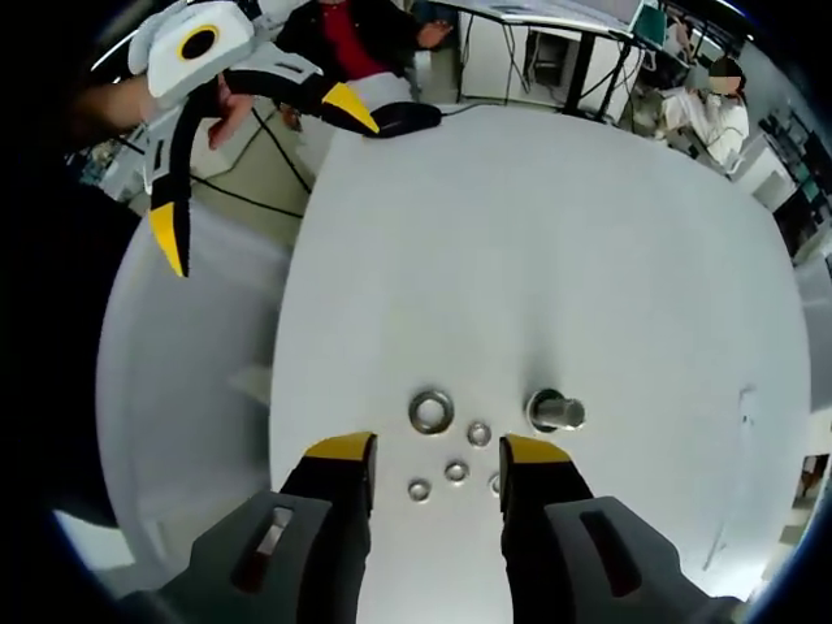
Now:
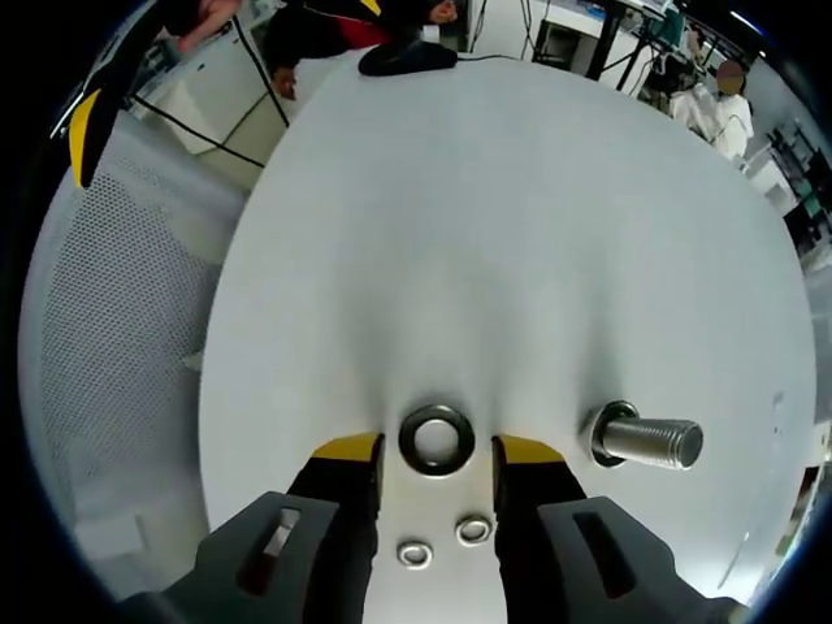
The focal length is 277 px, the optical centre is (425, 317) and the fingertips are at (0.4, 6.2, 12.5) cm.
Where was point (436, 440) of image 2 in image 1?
[430, 412]
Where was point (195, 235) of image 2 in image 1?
[252, 283]
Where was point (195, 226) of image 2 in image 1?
[251, 276]
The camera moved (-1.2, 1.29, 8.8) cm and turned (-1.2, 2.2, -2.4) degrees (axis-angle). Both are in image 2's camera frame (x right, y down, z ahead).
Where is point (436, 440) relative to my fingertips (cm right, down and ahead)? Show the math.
In image 1: (430, 412)
Lens distortion: small
Corrected for the turn = (430, 412) rotated by (1.2, -2.2, 2.4) degrees = (416, 405)
Parallax in y = 405 − 440 = -35 px
Pixels from centre = 405 − 317 = 88 px
Depth = (focal length × move down − pixels from centre × move ahead) ÷ parallax = (277 × 1.29 − 88 × 8.8) ÷ (-35) = (357.33 − 774.4) ÷ (-35) = -417.07 ÷ (-35) = 11.9 cm
Right of the camera ≈ 0.5 cm
Down from the camera ≈ 5.6 cm
From the fingertips = (right, down, depth) − fingertips = (0.5, 5.6, 11.9) − (0.4, 6.2, 12.5) = (0.1, -0.6, -0.6) cm
If I closed now, would that point be between the fingertips? yes
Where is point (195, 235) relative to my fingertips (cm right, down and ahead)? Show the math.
In image 1: (252, 283)
Lens distortion: too large to triangulate
Depth ≈ 15.0 cm
Right of the camera ≈ -17.6 cm
Down from the camera ≈ -6.3 cm
From the fingertips = (right, down, depth) − fingertips = (-17.6, -6.3, 15.0) − (0.4, 6.2, 12.5) = (-18.0, -12.5, 2.5) cm
If I closed now, would that point be between the fingertips? no
